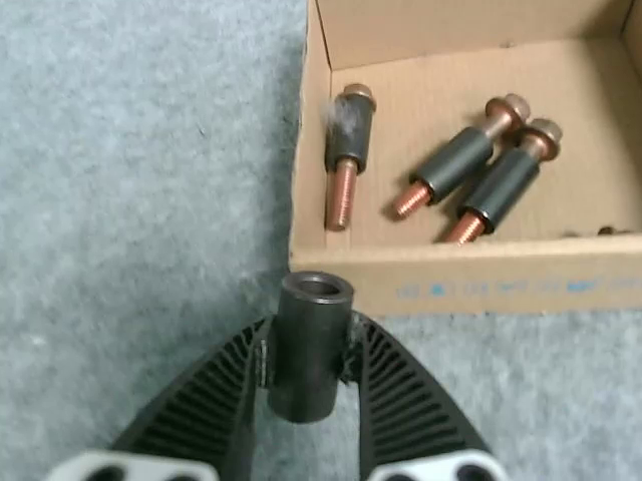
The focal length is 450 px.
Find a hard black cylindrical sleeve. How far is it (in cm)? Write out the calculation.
Position in the image: (306, 366)
Edges: (288, 420), (323, 272)
Size in pixels = √((323 − 288)² + (420 − 272)²) = 152 px
Physical size ≈ 4.1 cm
Distance = focal length × physical size ÷ size in pixels = 450 × 4.1 ÷ 152 = 12.1 cm
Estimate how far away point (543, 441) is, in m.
0.146
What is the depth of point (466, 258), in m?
0.128
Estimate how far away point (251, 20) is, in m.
0.281
